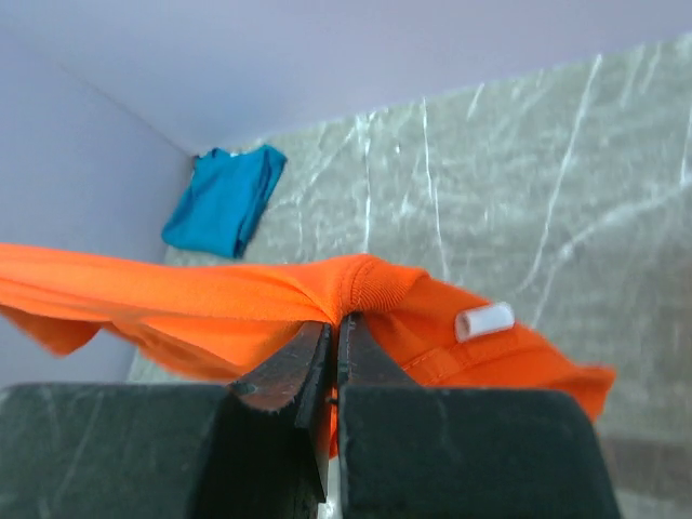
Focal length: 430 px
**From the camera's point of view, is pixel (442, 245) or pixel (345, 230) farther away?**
pixel (345, 230)

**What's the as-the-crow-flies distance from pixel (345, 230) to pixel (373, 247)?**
0.061 m

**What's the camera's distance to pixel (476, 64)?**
0.589 m

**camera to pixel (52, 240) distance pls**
0.737 m

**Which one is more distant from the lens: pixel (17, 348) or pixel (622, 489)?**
pixel (17, 348)

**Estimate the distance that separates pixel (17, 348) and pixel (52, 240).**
0.187 m

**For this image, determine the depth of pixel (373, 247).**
0.611 m

